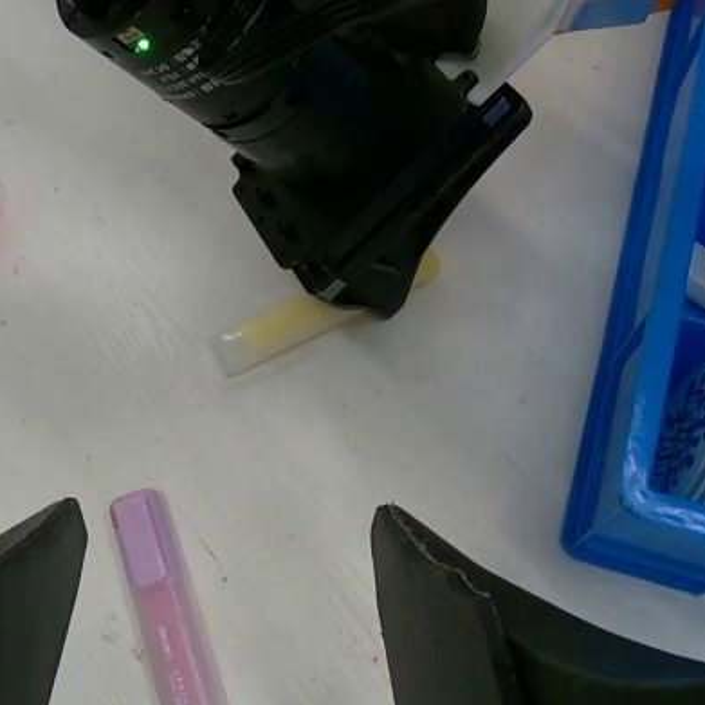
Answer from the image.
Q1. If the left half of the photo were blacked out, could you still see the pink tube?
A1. No.

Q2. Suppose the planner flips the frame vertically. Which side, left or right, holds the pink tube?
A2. Left.

